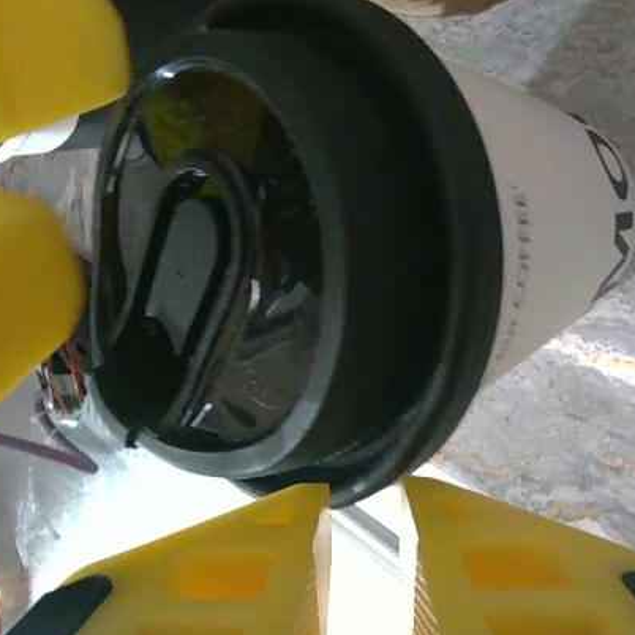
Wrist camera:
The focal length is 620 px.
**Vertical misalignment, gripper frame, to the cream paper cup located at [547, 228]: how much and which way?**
3.7 centimeters up

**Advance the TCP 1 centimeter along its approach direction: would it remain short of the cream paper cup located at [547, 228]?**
Yes

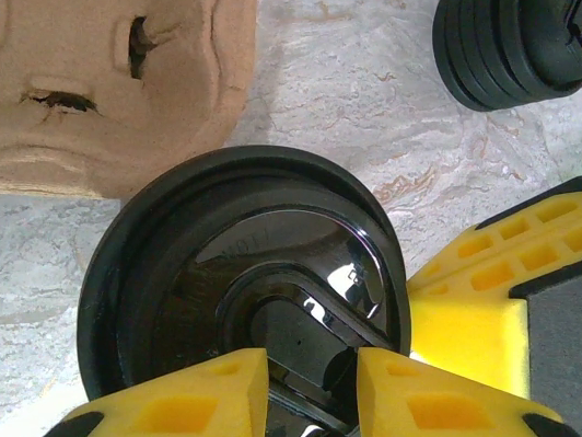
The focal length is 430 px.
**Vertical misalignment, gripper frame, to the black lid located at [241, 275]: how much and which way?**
1.7 centimeters up

